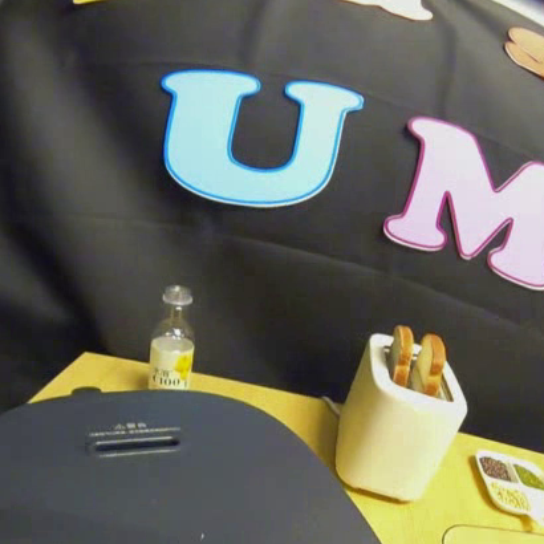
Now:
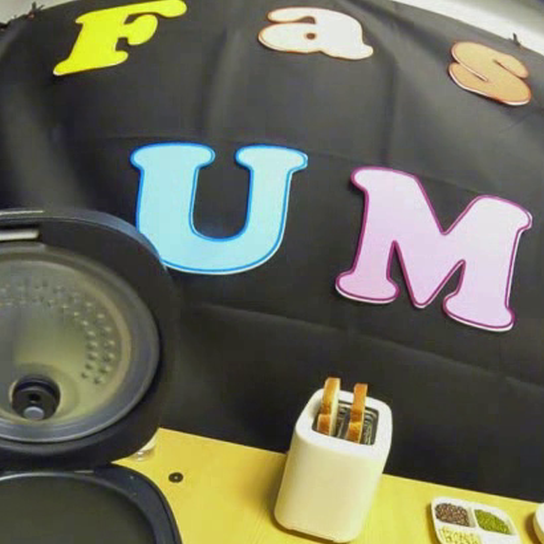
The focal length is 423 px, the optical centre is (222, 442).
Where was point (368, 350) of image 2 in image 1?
[408, 295]
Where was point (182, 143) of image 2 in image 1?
[223, 72]
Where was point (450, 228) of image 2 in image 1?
[502, 187]
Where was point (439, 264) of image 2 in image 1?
[489, 219]
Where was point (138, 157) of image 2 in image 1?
[170, 81]
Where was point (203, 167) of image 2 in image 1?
[247, 97]
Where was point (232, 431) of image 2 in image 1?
[259, 373]
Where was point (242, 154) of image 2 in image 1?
[291, 88]
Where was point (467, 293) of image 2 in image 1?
[511, 250]
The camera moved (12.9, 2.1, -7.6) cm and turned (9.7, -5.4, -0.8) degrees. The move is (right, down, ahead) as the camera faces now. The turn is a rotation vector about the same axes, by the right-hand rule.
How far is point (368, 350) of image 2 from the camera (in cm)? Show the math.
Same point in image 1: (408, 295)
Lens distortion: too large to triangulate
Depth ≈ 73.5 cm
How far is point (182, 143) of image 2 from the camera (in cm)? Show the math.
Same point in image 1: (223, 72)
Lens distortion: too large to triangulate
Depth ≈ 61.3 cm
